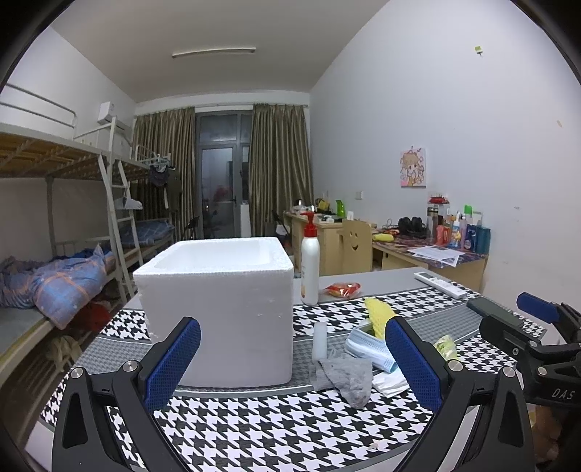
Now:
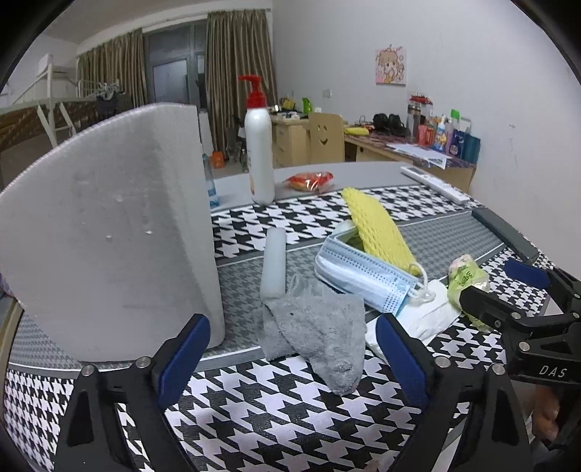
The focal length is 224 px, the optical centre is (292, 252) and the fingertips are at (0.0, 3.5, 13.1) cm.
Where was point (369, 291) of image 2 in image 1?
[375, 358]
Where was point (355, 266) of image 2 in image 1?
[369, 344]
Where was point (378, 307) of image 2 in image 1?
[380, 366]
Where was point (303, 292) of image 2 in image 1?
[337, 358]
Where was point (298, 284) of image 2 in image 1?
[335, 354]
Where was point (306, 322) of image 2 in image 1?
[340, 370]
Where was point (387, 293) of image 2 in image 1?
[386, 358]
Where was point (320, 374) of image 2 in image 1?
[345, 397]
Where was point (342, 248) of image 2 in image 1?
[362, 334]
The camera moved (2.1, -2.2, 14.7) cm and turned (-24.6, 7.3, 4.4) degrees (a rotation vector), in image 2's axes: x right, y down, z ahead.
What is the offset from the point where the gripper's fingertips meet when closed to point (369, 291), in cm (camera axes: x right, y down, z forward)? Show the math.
In image 1: (375, 358)
Lens distortion: too large to triangulate
Depth by eye ≈ 17.0 cm
Right of the camera ≈ 6.1 cm
Down from the camera ≈ 3.1 cm
From the fingertips = (right, down, depth) - fingertips = (6.1, 3.1, 17.0) - (0.0, 3.5, 13.1) = (6.1, -0.4, 3.9) cm
Would the fingertips close on that exact spot? no
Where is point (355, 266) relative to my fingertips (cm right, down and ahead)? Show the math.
In image 1: (369, 344)
Lens distortion: too large to triangulate
Depth by eye ≈ 18.5 cm
Right of the camera = (x - centre x) * depth / focal length = (355 - 292) * 18.5 / 224 = 5.2 cm
Down from the camera = (y - centre y) * depth / focal length = (266 - 252) * 18.5 / 224 = 1.2 cm
From the fingertips = (right, down, depth) - fingertips = (5.2, 1.2, 18.5) - (0.0, 3.5, 13.1) = (5.2, -2.3, 5.4) cm
Would the fingertips close on that exact spot? no
